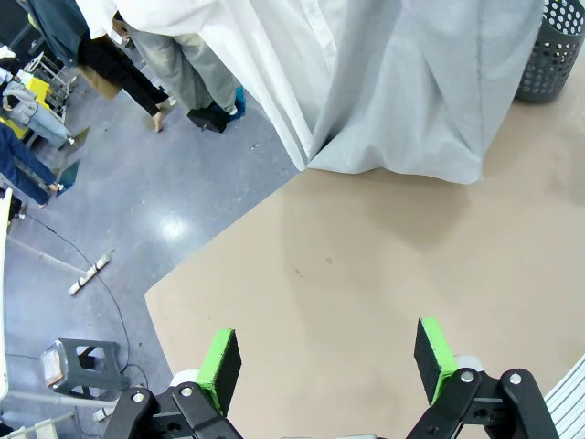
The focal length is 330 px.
- what depth is point x=57, y=421 at
- It's roughly 150cm from the lens.
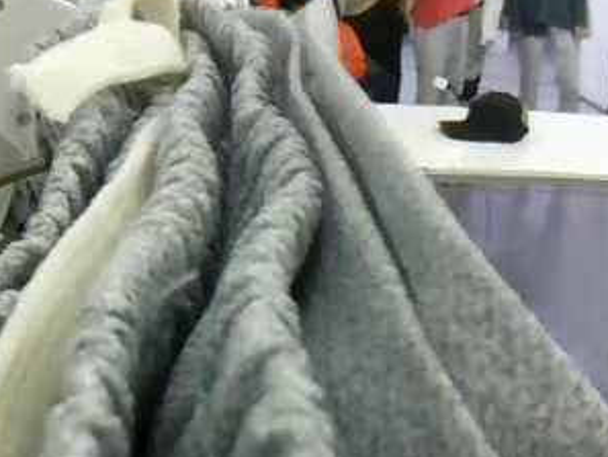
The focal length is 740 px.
- what depth is point x=478, y=181 at
- It's roughly 175cm from the lens.
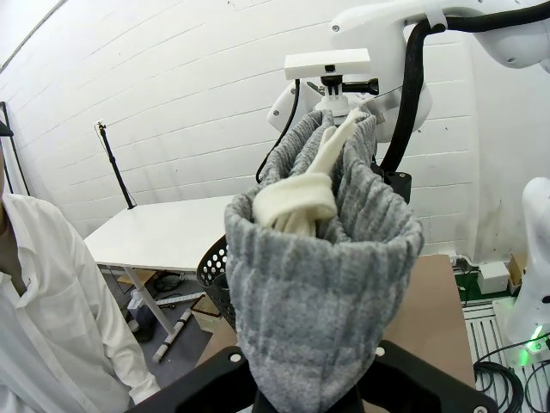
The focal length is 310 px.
- what depth is point x=458, y=58 at
- It's roughly 127cm from the lens.
